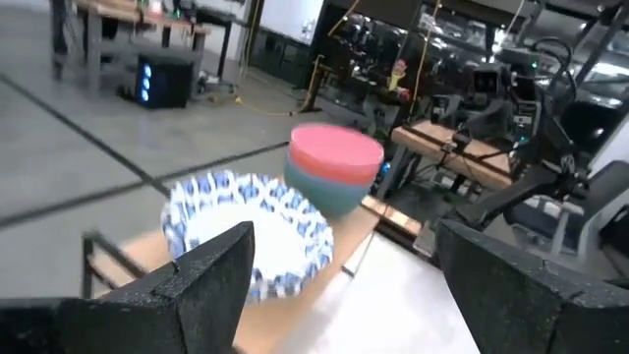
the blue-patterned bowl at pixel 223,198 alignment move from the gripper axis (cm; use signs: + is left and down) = [+13.3, +10.7]
